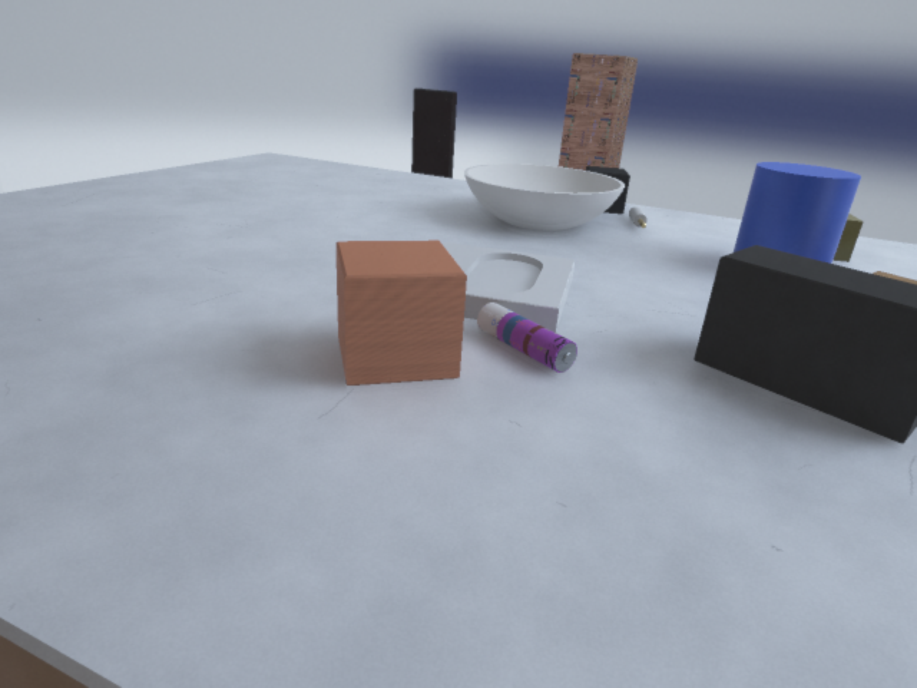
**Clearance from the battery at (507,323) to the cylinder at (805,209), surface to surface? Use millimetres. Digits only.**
201

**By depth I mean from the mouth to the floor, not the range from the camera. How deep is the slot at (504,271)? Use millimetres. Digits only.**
4

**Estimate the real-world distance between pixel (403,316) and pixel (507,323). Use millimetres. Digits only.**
60

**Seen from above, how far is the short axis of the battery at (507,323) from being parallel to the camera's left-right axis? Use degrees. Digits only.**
40

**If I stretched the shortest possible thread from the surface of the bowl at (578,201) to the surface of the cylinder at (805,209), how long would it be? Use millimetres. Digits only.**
88

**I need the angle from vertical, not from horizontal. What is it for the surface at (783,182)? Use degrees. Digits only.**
0

